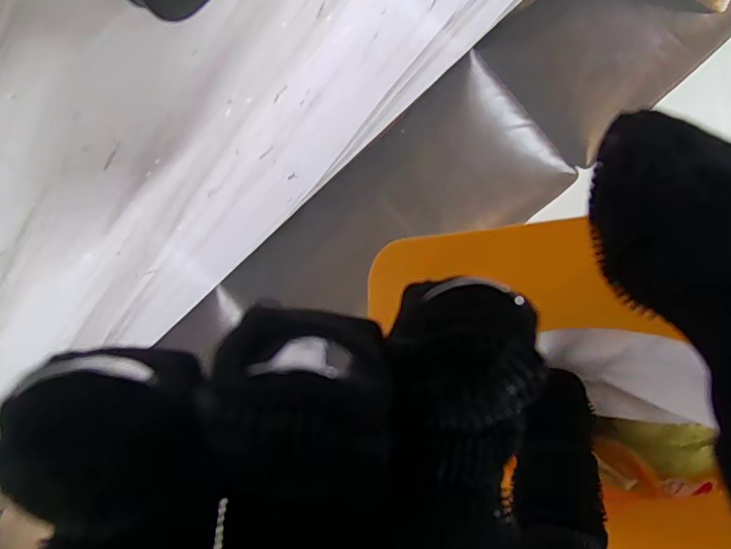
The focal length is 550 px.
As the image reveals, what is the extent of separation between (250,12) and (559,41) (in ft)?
1.654

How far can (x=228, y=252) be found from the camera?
21.46 inches

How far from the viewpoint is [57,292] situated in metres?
0.335

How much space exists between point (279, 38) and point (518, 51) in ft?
1.442

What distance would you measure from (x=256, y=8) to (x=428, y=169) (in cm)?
39.2

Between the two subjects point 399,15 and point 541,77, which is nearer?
point 399,15

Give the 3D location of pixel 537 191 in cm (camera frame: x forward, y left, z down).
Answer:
(63.6, -20.0, -9.5)

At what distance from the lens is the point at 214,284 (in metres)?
0.607

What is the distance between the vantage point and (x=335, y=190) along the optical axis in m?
0.634

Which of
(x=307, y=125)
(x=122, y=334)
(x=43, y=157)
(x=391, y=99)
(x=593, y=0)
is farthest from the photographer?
(x=593, y=0)

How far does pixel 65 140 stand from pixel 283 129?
0.613 ft

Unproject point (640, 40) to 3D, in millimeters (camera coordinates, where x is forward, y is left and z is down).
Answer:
(655, -327, -276)

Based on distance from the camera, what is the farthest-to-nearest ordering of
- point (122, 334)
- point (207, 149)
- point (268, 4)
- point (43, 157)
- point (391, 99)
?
point (391, 99) → point (122, 334) → point (207, 149) → point (268, 4) → point (43, 157)

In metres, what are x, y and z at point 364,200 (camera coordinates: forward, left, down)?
(0.633, -0.001, -0.082)

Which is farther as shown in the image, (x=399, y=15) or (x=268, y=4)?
(x=399, y=15)

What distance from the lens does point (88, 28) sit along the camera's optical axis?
0.198 metres

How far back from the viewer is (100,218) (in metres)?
0.307

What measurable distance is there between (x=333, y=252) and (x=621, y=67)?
0.403 m

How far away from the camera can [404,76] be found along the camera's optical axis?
52.7 cm

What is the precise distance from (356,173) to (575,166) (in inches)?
9.99

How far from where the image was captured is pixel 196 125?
12.03 inches

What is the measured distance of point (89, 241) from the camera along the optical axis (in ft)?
1.037

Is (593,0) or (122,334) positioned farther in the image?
(593,0)
